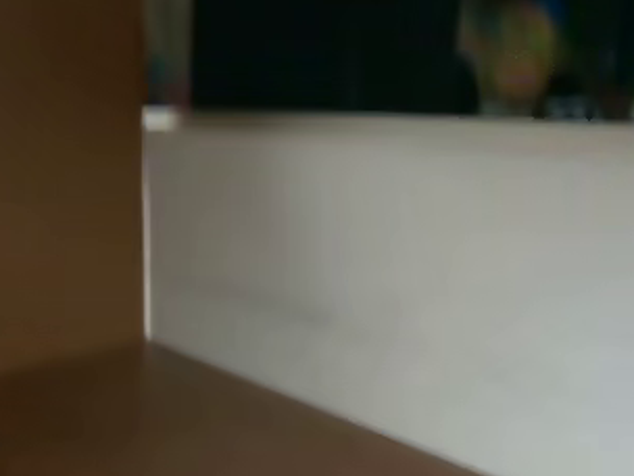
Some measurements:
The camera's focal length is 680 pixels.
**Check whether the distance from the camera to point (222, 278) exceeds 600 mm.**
Yes.

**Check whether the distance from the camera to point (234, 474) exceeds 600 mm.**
Yes.

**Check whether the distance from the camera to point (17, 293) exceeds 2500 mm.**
No.

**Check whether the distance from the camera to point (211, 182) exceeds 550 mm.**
Yes.

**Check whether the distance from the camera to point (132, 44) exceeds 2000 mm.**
No.

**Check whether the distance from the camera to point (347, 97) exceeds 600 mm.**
Yes.

